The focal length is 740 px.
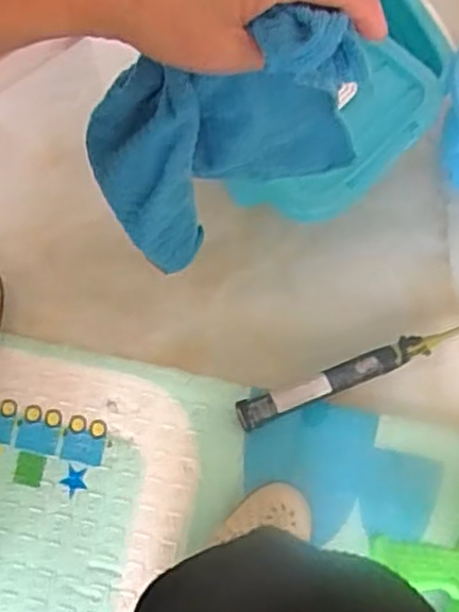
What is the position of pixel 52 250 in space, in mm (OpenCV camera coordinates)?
(-186, -58, 764)

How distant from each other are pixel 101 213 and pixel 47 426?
0.226 m

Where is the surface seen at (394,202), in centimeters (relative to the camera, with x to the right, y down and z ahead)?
(17.4, -11.0, 79.4)

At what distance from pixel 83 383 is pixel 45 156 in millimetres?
259

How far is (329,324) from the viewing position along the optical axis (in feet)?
2.498

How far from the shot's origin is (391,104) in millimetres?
683

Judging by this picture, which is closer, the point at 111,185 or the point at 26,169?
the point at 111,185

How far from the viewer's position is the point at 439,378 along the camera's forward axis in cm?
73.5

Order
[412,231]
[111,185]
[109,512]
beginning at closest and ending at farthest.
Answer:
[111,185] < [109,512] < [412,231]

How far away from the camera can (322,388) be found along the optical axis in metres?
0.698

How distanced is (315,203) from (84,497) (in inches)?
13.53

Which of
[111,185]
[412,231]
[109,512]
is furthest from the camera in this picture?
[412,231]

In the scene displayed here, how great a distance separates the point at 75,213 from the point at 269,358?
25.3cm

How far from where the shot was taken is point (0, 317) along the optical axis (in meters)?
0.719

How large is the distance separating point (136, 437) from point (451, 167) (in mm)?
430

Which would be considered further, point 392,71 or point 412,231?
point 412,231

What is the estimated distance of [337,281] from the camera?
0.779 m

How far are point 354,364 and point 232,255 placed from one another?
0.169 meters

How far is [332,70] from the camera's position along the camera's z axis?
1.105ft

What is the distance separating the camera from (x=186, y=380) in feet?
2.338

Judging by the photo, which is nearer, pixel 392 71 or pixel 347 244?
pixel 392 71

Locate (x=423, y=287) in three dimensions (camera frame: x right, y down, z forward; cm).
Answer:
(19.8, -1.9, 76.8)

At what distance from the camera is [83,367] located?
0.721 m
